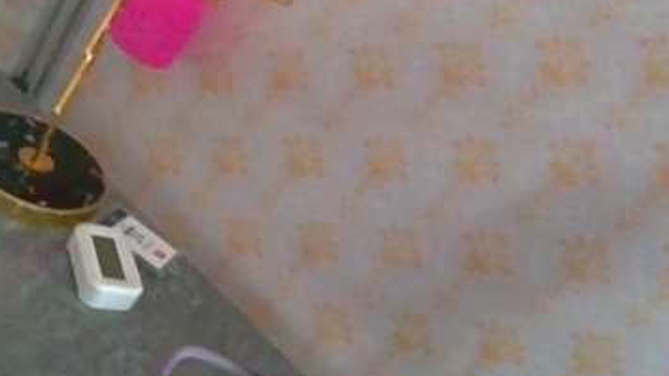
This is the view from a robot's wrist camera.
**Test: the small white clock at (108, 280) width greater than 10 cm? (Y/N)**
N.

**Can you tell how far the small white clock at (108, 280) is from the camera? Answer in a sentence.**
The camera is 68.0 cm from the small white clock at (108, 280).

